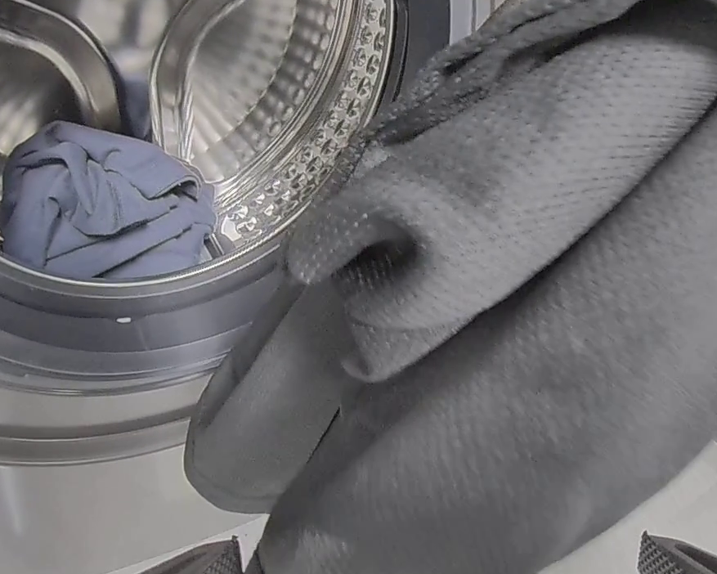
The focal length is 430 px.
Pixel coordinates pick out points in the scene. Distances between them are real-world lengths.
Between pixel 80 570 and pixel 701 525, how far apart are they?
4.399 feet

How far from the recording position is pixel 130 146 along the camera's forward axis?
34.5 centimetres

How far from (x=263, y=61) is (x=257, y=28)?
1.50 inches

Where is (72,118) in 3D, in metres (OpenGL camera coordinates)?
(-0.277, 0.164, -0.366)

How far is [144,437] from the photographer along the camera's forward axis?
277 millimetres

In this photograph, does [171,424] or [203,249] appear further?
[203,249]

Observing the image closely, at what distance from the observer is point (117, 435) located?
10.31 inches

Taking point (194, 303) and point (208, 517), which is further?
point (208, 517)

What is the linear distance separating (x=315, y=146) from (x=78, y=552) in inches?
18.97

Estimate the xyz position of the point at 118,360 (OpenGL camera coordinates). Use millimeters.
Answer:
(-142, -40, -236)

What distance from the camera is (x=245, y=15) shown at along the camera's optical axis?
41.1 centimetres

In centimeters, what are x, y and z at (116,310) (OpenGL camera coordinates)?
(-16.3, -1.3, -27.2)

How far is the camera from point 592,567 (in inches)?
23.36

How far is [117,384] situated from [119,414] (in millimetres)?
32

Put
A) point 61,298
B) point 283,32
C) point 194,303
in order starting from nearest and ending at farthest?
point 61,298 < point 194,303 < point 283,32

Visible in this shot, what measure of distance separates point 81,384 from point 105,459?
0.254ft

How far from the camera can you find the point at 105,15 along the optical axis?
33.5 centimetres

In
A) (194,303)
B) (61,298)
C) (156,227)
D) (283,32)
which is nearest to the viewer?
(61,298)

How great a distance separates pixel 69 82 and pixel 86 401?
0.999ft

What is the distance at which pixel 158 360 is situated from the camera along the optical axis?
0.251 metres

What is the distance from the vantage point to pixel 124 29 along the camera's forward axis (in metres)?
0.351

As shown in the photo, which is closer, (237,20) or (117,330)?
(117,330)

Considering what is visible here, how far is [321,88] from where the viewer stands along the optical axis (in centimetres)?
49.8
